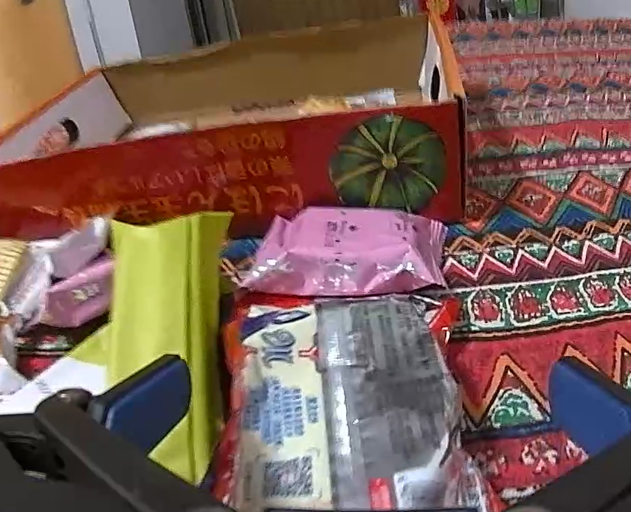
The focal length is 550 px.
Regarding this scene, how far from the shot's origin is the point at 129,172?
0.948 ft

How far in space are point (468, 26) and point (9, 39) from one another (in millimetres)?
589

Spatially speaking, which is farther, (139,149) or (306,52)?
(306,52)

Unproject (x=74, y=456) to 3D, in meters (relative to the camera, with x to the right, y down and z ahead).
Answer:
(-0.036, 0.030, 0.072)

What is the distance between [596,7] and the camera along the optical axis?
1430 millimetres

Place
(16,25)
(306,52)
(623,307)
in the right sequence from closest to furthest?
1. (623,307)
2. (306,52)
3. (16,25)

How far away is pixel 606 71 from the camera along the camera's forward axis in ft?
1.479

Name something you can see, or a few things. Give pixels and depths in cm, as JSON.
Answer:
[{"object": "open red cardboard box", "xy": [223, 171], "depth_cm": 28.1}, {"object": "green packet", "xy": [164, 311], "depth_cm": 19.4}]

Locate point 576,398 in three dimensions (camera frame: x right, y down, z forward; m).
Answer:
(0.056, 0.032, 0.107)

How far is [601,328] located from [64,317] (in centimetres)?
23.1

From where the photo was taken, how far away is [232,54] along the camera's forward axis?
18.42 inches

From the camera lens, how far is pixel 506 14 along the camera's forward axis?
180.2cm

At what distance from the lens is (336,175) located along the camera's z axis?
0.275m

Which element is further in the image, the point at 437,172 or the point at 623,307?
the point at 437,172

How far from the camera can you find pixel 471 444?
0.173 meters

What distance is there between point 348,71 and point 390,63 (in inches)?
1.49

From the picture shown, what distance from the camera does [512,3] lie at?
1740mm

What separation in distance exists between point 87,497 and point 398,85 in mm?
452
